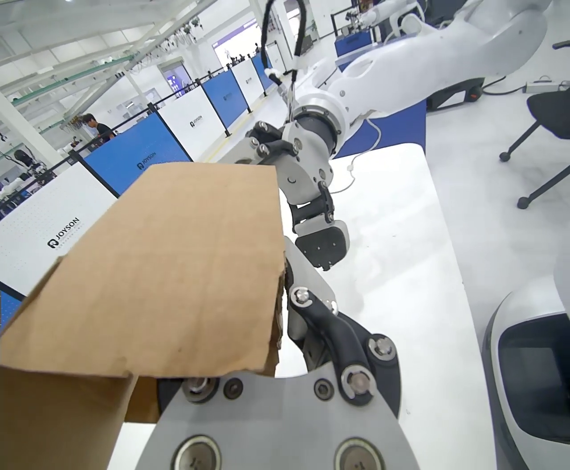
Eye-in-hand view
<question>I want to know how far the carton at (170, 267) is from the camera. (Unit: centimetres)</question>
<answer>7.0 centimetres</answer>
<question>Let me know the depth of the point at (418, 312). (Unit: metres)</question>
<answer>0.318 metres</answer>
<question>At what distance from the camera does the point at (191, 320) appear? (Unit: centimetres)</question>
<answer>6.0 centimetres</answer>
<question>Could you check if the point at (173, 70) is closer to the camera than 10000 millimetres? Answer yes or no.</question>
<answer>yes</answer>
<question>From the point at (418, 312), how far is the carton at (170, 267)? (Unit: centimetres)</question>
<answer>36.6 centimetres</answer>
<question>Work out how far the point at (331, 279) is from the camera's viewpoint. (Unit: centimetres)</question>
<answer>41.8 centimetres</answer>
